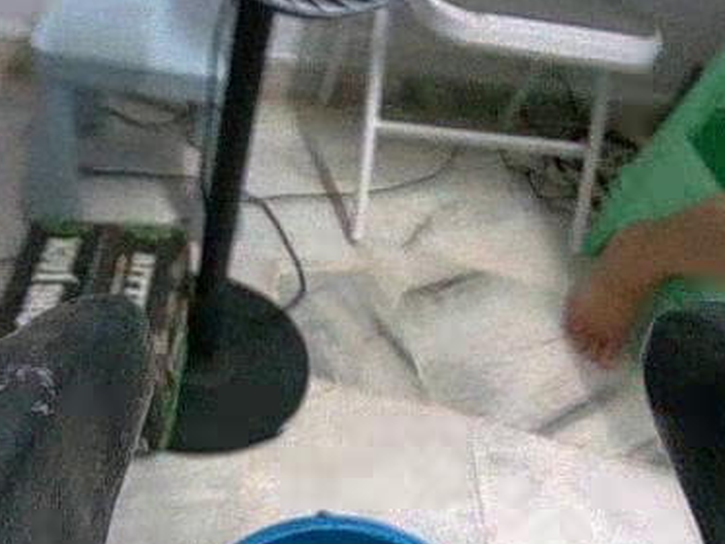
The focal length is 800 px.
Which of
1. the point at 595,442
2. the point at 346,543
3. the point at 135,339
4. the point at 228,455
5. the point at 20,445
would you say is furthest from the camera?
the point at 595,442

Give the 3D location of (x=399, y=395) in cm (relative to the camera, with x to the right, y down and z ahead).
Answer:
(4.9, 16.5, 105.1)

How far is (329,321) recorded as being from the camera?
1113mm

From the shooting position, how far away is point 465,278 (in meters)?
1.253

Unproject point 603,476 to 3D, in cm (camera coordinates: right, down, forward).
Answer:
(31.9, 27.2, 104.6)

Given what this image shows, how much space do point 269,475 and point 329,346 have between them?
0.218 metres

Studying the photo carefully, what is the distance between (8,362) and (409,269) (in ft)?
3.827

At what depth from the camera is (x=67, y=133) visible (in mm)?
1029

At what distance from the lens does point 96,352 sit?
8.1 cm

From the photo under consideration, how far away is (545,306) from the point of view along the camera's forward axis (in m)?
1.255

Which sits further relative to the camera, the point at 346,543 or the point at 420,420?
the point at 420,420

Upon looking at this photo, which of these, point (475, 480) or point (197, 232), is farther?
point (197, 232)

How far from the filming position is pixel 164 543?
0.837m

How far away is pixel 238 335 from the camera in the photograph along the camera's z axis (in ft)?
3.380

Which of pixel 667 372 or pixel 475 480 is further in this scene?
pixel 475 480

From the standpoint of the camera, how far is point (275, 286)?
1132 mm

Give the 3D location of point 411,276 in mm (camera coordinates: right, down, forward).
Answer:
(74, 9, 1222)

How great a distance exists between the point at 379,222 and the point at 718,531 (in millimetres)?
1215

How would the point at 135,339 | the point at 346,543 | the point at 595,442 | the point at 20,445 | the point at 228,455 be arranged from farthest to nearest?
the point at 595,442, the point at 228,455, the point at 346,543, the point at 135,339, the point at 20,445

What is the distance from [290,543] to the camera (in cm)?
63.1

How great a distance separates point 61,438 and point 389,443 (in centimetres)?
94.9

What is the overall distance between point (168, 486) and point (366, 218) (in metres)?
0.570
